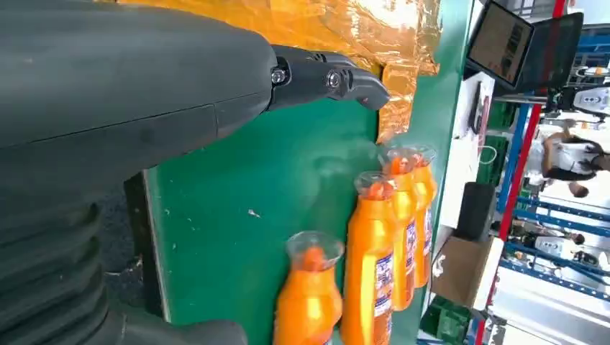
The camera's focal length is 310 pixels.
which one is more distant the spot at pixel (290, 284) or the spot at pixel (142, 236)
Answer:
The spot at pixel (290, 284).
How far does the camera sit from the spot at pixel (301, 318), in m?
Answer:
0.341 metres.
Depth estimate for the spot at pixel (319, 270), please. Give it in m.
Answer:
0.349 metres.
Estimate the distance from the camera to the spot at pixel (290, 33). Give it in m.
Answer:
0.294 metres.
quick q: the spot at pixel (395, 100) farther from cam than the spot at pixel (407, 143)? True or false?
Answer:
False.
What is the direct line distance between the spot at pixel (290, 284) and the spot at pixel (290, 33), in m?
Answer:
0.268 metres.
